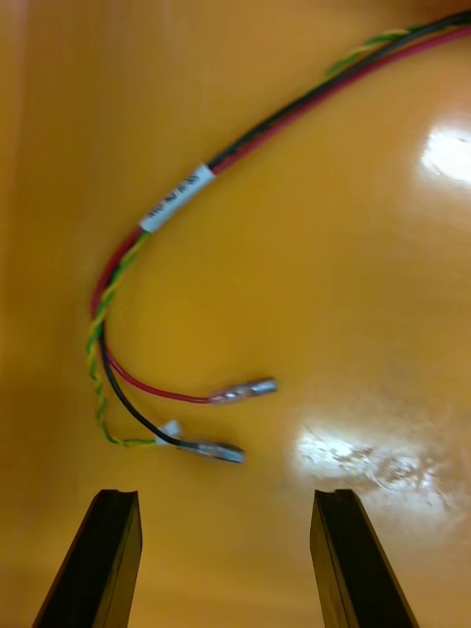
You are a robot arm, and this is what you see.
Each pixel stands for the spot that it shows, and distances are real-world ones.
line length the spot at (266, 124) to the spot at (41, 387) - 106 millimeters
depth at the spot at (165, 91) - 98 millimeters
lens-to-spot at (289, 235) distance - 112 millimeters
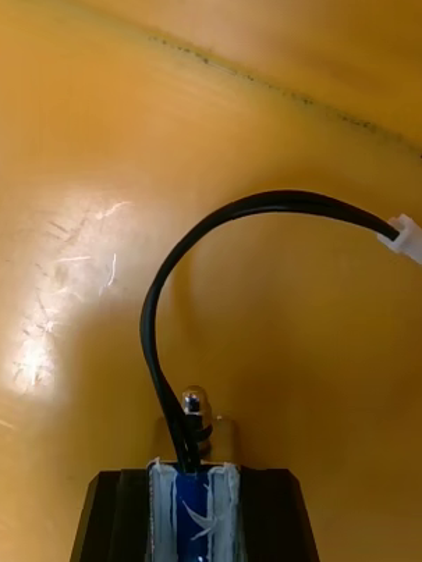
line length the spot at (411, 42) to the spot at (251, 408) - 71 millimeters
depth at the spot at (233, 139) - 94 millimeters
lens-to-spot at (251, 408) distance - 106 millimeters
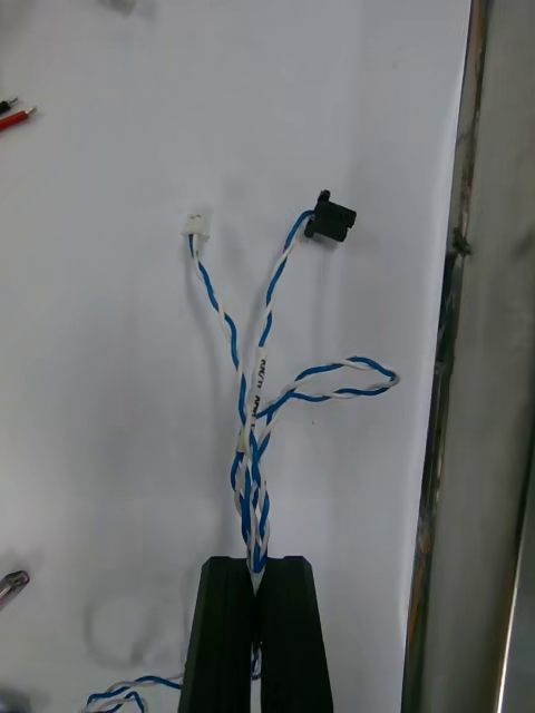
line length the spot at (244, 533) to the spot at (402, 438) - 52 millimeters
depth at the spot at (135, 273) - 115 millimeters
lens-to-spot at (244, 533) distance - 123 millimeters
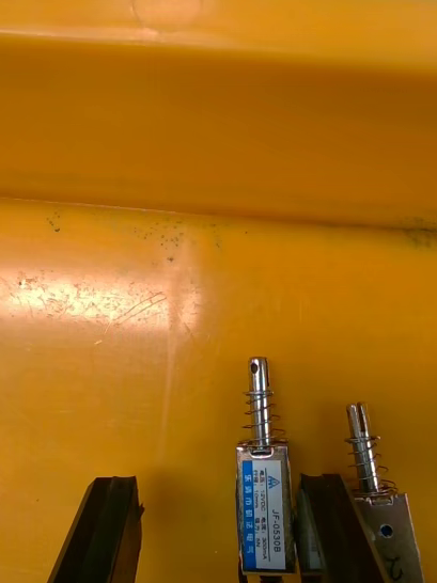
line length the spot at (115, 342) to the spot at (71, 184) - 49 millimeters
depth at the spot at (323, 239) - 133 millimeters
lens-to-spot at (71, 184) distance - 124 millimeters
